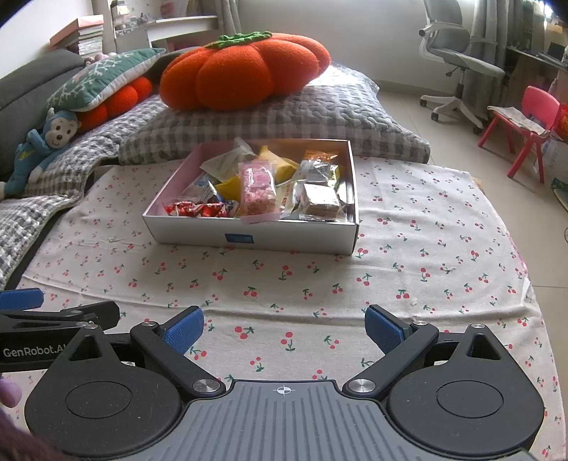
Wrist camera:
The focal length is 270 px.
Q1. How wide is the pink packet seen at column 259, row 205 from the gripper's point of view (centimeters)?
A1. 3.5 centimeters

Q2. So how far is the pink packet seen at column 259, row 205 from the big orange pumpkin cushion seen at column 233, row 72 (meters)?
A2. 0.280 meters

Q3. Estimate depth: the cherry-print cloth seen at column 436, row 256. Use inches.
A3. 10.9 inches

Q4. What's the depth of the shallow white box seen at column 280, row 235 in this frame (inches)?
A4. 11.0 inches

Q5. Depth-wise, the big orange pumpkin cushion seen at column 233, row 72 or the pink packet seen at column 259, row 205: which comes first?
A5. the pink packet

